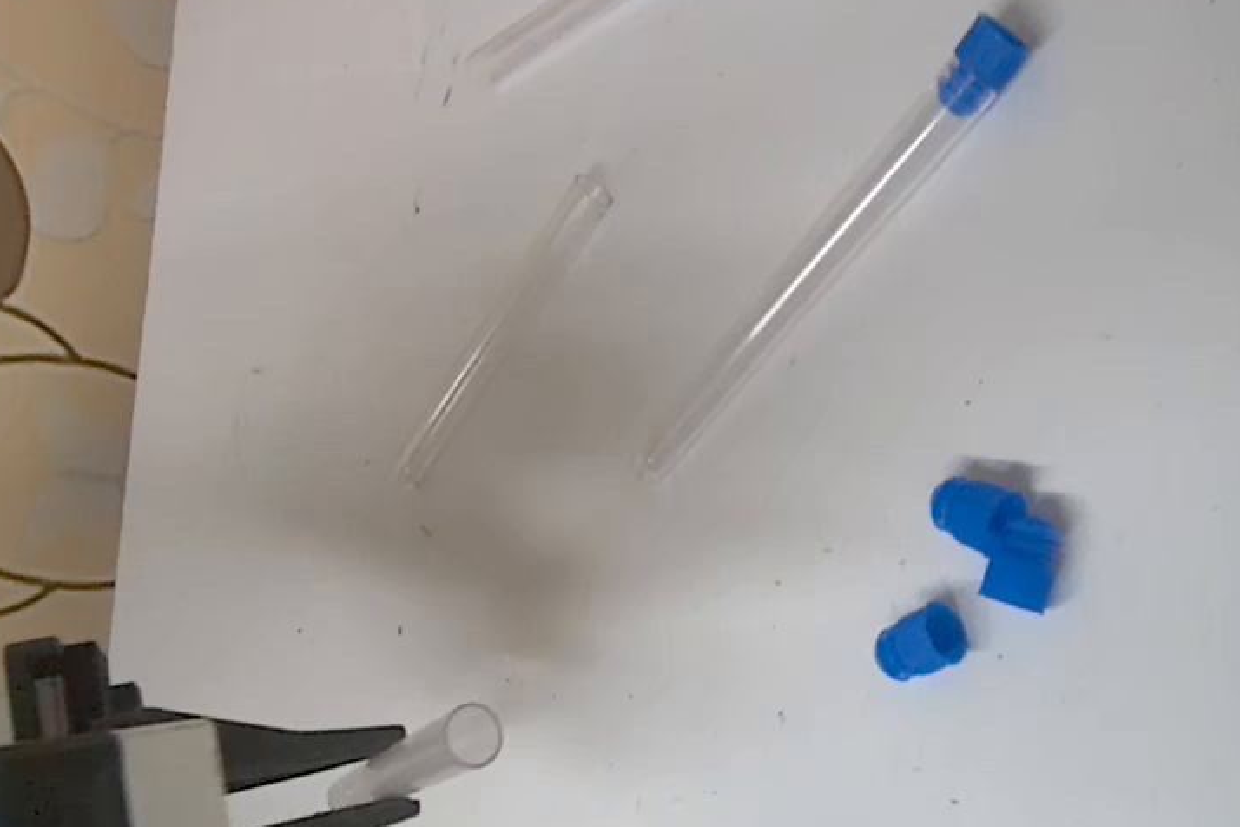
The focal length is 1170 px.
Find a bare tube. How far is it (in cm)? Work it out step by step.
Pixel: (589, 197)
Opposite edges: (401, 480), (602, 179)
Size in pixels = sqrt((602 - 401)^2 + (480 - 179)^2) = 362 px
Real size: about 14.4 cm
Distance = focal length * real size / size in pixels = 1170 * 14.4 / 362 = 46.5 cm
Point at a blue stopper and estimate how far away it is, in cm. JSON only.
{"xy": [924, 645], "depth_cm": 30.1}
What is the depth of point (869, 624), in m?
0.325
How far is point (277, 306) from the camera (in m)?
0.597
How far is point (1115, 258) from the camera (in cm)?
28.2
